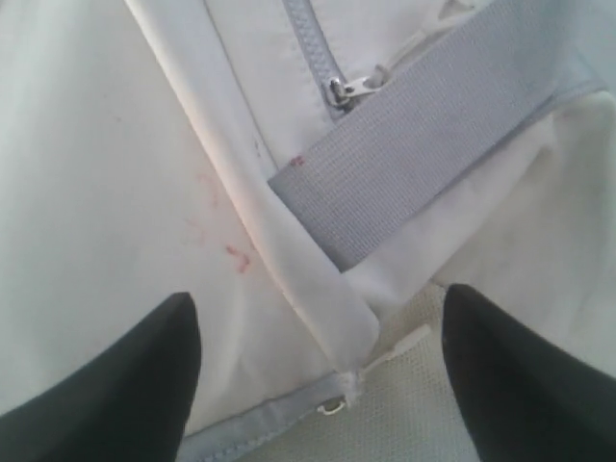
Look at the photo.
**What's the depth of point (454,353) in this frame? Measure in centimeters.**
11.1 cm

**I'm wondering how far point (574,419) is from point (454,353). Measure in centimeters.**
4.7 cm

**If I'm looking through this camera, how far away is point (578,30)? Measure in centimeters.**
17.5 cm

